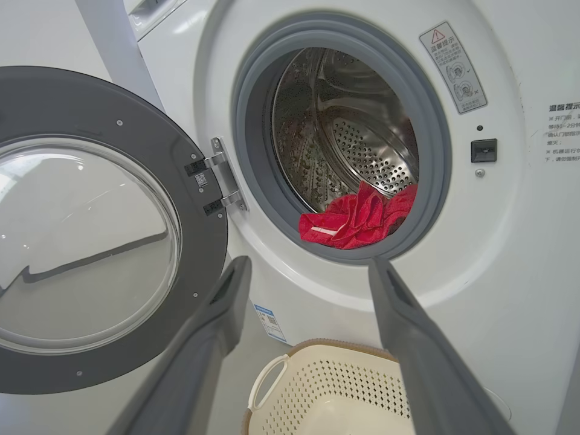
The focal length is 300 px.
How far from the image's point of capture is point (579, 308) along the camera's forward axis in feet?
0.827

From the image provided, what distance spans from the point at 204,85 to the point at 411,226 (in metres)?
0.352

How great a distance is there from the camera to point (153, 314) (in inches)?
17.81

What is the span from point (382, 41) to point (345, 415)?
55.3 cm

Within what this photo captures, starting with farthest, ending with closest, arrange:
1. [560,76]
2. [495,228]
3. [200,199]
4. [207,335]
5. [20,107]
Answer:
[200,199] > [20,107] > [495,228] > [560,76] > [207,335]

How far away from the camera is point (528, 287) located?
10.77 inches

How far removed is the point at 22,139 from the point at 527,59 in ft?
1.656

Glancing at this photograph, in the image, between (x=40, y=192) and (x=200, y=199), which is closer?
(x=40, y=192)

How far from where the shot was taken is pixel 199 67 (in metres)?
0.414

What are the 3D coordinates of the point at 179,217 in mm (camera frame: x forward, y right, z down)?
(459, -168, 0)

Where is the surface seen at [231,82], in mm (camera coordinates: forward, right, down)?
(407, -79, -185)

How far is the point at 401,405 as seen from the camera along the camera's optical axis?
17.92 inches

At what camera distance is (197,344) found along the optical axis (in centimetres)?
6.7

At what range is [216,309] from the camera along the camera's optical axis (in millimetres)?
78

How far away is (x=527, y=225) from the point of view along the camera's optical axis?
0.818 ft

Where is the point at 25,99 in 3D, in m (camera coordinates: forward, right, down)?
(0.340, -0.307, -0.136)

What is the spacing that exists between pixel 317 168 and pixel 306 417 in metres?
0.490

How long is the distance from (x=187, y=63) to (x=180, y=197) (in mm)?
192

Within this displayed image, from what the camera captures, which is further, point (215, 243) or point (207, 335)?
point (215, 243)

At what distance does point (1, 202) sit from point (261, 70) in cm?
34.3

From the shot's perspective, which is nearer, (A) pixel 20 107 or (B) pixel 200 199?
(A) pixel 20 107

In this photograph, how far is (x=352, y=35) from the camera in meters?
0.280

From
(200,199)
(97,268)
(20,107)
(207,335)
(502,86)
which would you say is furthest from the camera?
(200,199)
